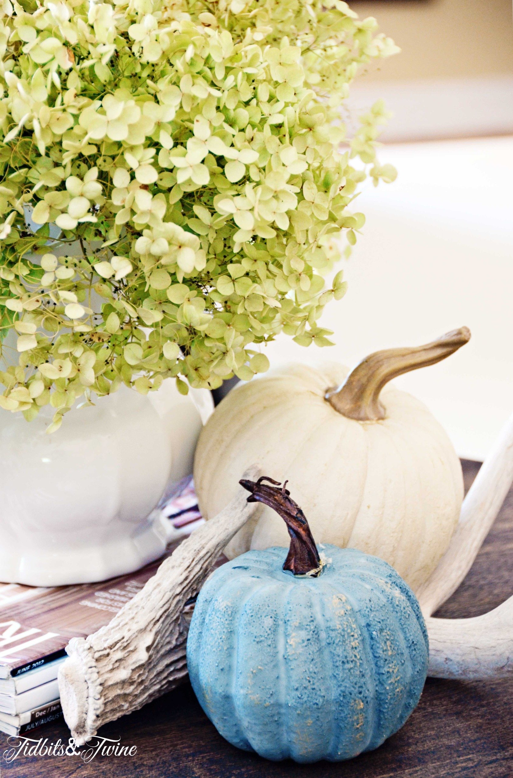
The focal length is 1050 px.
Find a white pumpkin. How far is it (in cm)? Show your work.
Pixel: (342, 458)
Endpoints: (204, 428), (461, 484)
Size in pixels = √((461 - 204)² + (484 - 428)²) = 263 px
Actual size ≈ 16.3 cm
Depth = focal length × actual size / size in pixels = 1050 × 16.3 / 263 = 65.1 cm
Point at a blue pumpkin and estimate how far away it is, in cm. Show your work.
Pixel: (306, 649)
Endpoints: (201, 593), (416, 703)
Size in pixels = √((416 - 201)² + (703 - 593)²) = 242 px
Actual size ≈ 12.1 cm
Depth = focal length × actual size / size in pixels = 1050 × 12.1 / 242 = 52.5 cm
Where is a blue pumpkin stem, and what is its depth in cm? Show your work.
Pixel: (293, 522)
Endpoints: (261, 476), (317, 575)
Size in pixels = √((317 - 261)² + (575 - 476)²) = 114 px
Actual size ≈ 6.0 cm
Depth = focal length × actual size / size in pixels = 1050 × 6.0 / 114 = 55.3 cm
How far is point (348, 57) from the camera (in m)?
0.685
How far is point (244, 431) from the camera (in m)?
0.662
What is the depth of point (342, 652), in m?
0.517
